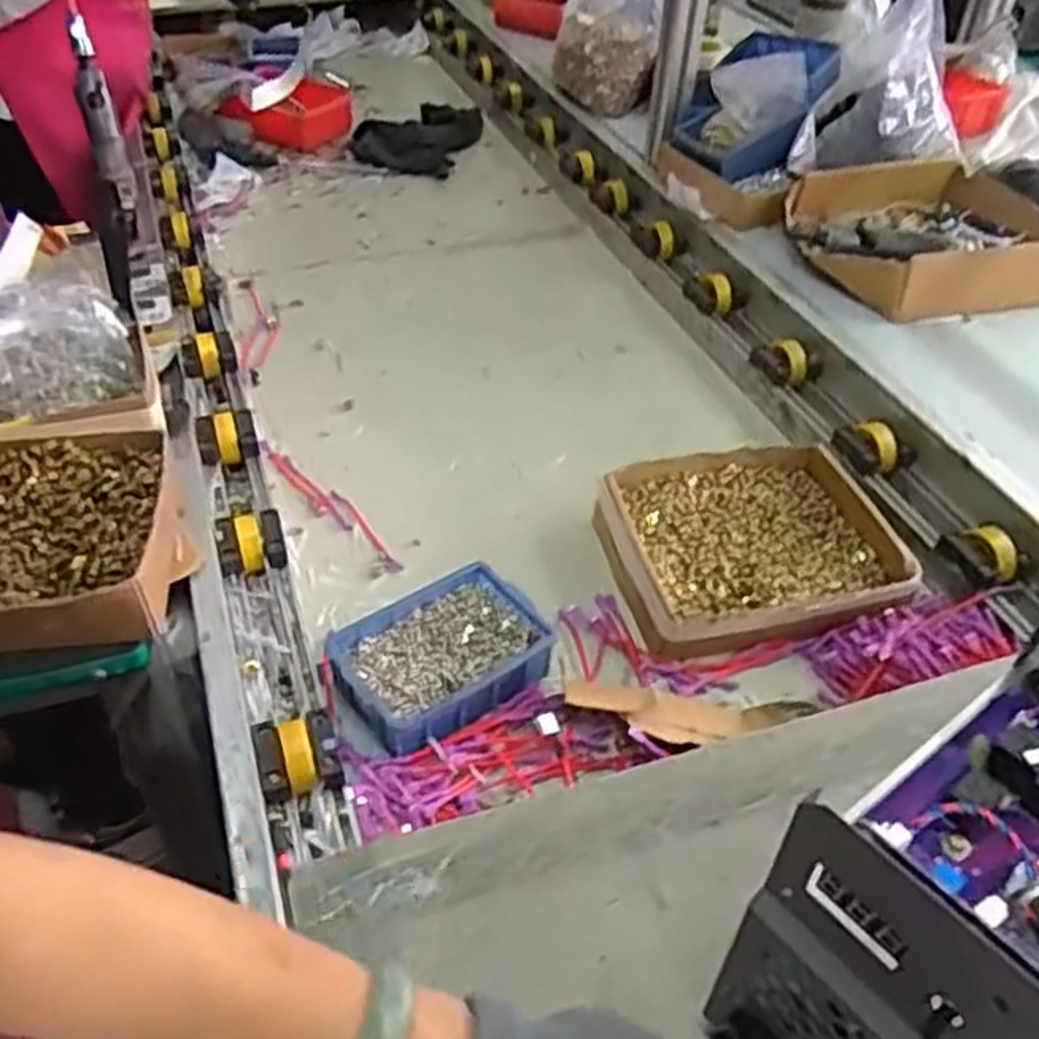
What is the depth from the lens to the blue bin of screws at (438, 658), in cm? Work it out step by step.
Opposite edges: (344, 705), (536, 610)
True size across the view ≈ 15.8 cm
Size in pixels = √((536 - 344)² + (705 - 610)²) = 214 px
Focal length ≈ 950 px
Distance from the camera = focal length · true size / size in pixels = 950 · 15.8 / 214 = 70.1 cm
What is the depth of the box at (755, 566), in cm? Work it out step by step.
Opposite edges: (614, 579), (889, 522)
True size across the view ≈ 23.5 cm
Size in pixels = √((889 - 614)² + (579 - 522)²) = 281 px
Distance from the camera = focal length · true size / size in pixels = 950 · 23.5 / 281 = 79.4 cm
